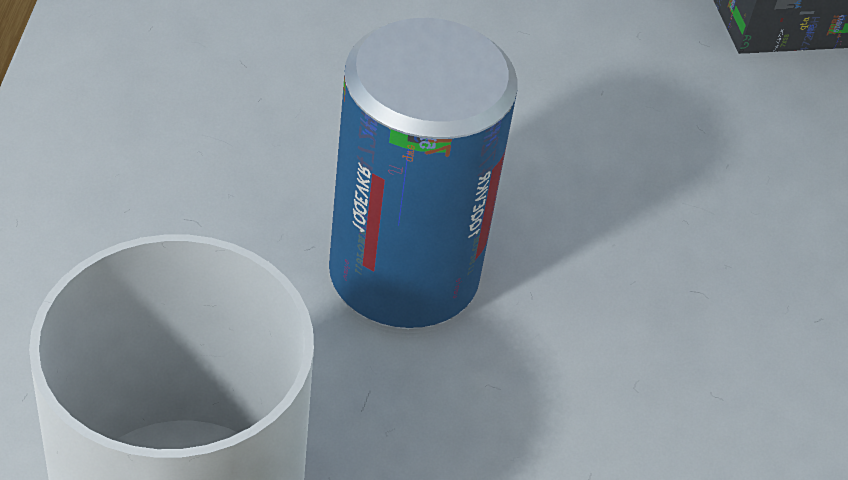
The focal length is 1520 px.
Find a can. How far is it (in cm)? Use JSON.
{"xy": [418, 169], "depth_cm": 56.7}
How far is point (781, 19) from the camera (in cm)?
77.1
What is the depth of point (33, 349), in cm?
48.1
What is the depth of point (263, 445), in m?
0.478
